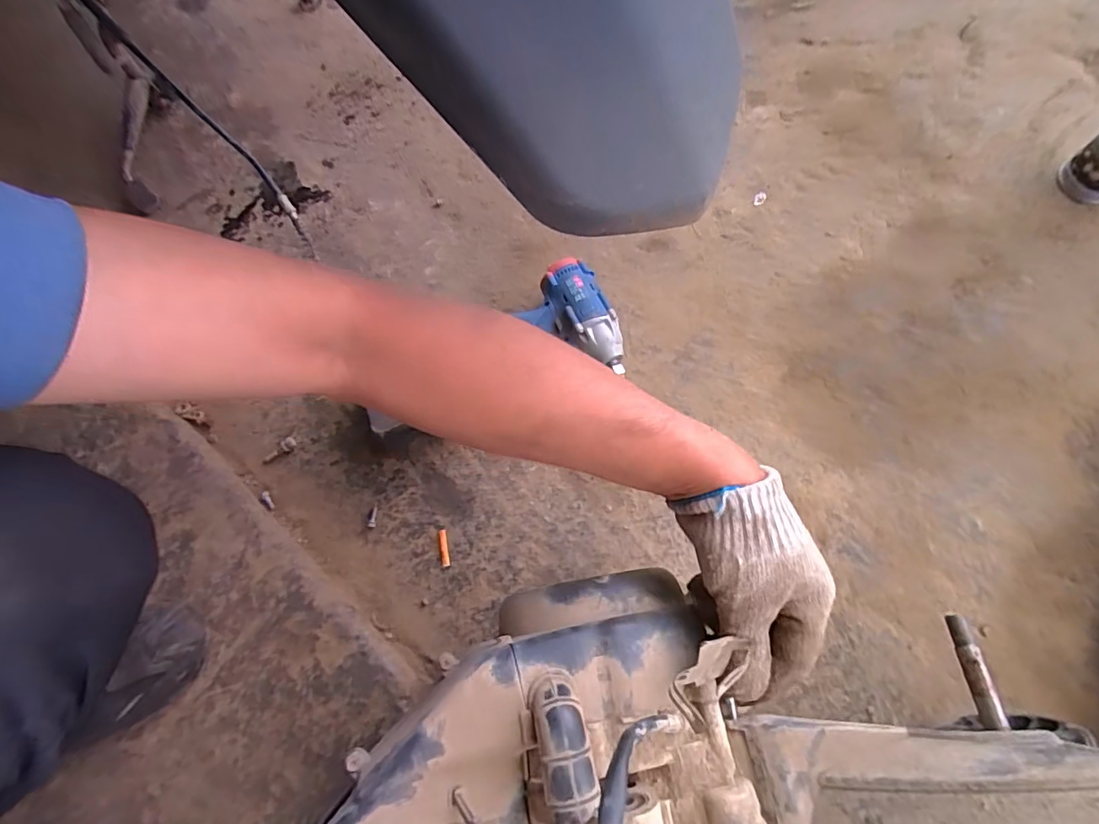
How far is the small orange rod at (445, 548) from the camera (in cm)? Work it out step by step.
Endpoints: (441, 529), (446, 568)
Physical size ≈ 4.2 cm
Apparent size = √((446 - 441)² + (568 - 529)²) = 39 px
Focal length ≈ 520 px
Depth = focal length · physical size / apparent size = 520 · 4.2 / 39 = 56.0 cm
